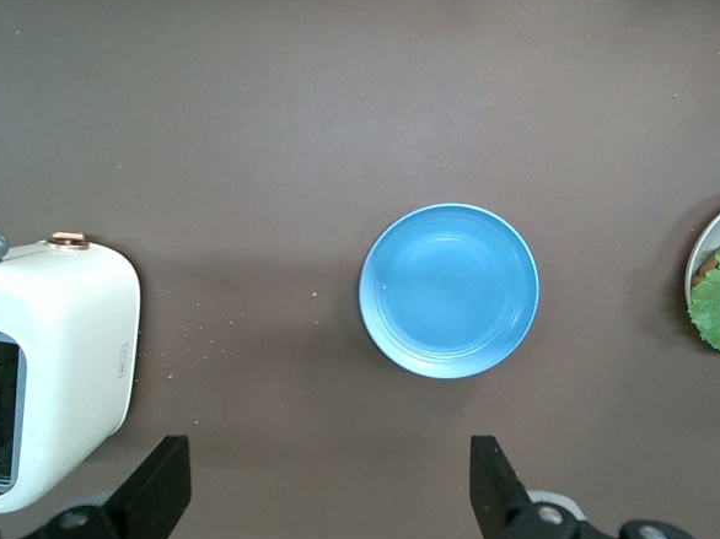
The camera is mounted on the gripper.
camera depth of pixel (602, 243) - 54.2 cm
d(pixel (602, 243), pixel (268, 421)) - 44.5 cm
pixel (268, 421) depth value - 57.6 cm
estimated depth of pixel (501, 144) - 52.3 cm
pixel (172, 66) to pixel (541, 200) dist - 43.0 cm
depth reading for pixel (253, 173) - 52.6 cm
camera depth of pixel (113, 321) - 47.4 cm
